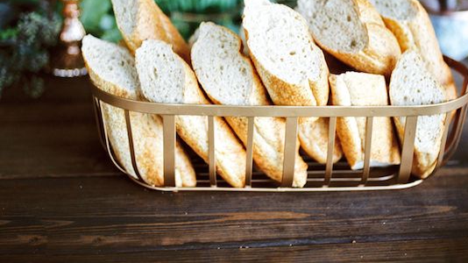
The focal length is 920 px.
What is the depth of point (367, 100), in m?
0.832
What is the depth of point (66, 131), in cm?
98.3
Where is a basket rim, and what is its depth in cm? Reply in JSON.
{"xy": [292, 109], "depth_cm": 80.2}
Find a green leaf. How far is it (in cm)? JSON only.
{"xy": [95, 3], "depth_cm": 114.5}
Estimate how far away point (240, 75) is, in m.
0.826
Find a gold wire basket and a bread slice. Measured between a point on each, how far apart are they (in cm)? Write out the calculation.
Gold wire basket: at (291, 115), depth ≈ 80.4 cm
Bread slice: at (242, 90), depth ≈ 82.3 cm
Difference in the image plane ≈ 4.8 cm
Depth difference = 82.3 - 80.4 = 1.9 cm
Total distance = √(difference in the image plane² + depth difference²) = √(4.8² + 1.9²) = 5.2 cm
